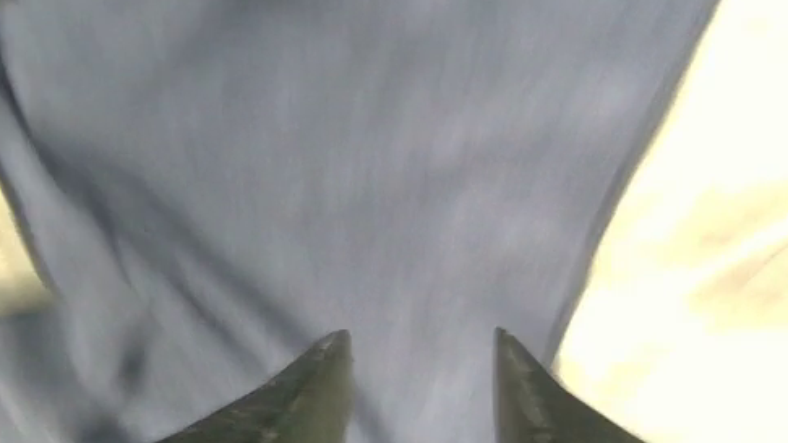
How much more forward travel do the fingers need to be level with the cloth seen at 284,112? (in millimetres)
The cloth seen at 284,112 is 135 mm ahead.

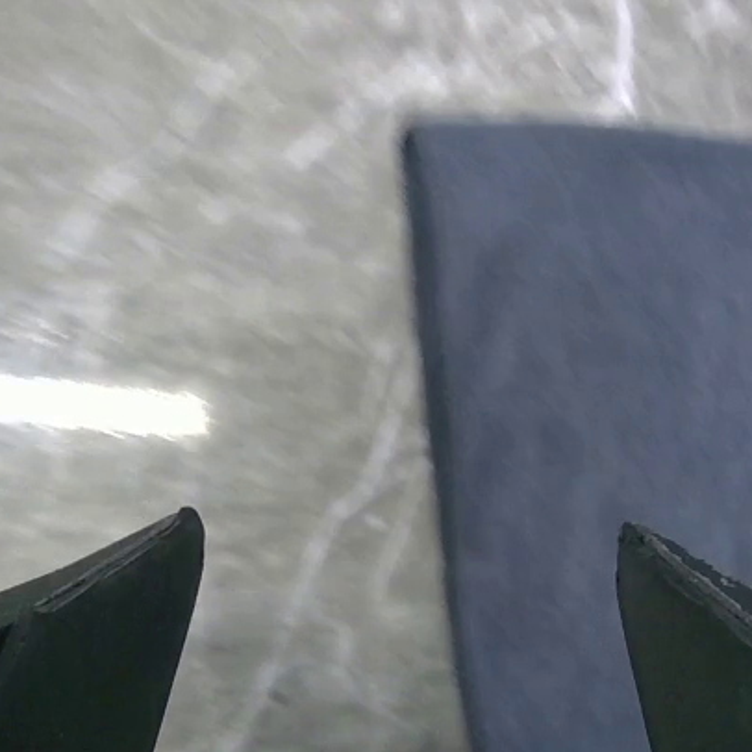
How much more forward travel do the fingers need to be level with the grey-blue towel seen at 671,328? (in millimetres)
The grey-blue towel seen at 671,328 is 195 mm ahead.

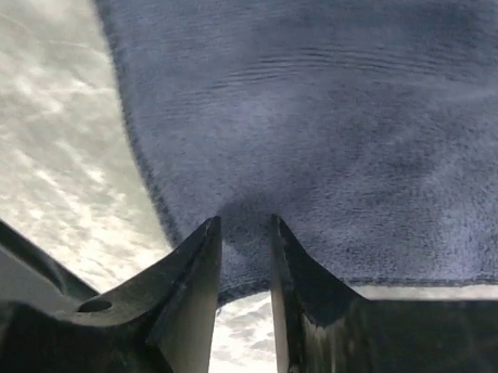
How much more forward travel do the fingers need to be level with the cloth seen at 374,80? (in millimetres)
The cloth seen at 374,80 is 17 mm ahead.

